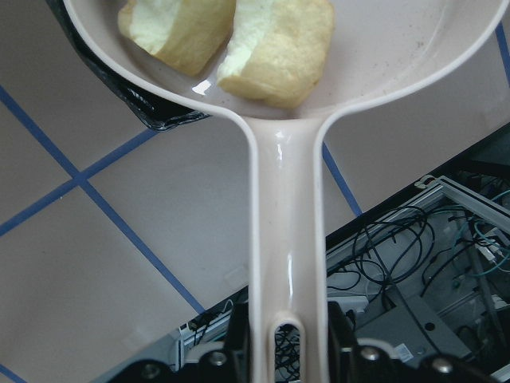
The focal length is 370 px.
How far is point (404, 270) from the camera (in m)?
1.438
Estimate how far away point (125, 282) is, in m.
0.447
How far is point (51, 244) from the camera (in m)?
0.411
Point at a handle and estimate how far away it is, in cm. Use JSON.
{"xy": [288, 267], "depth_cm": 14.1}
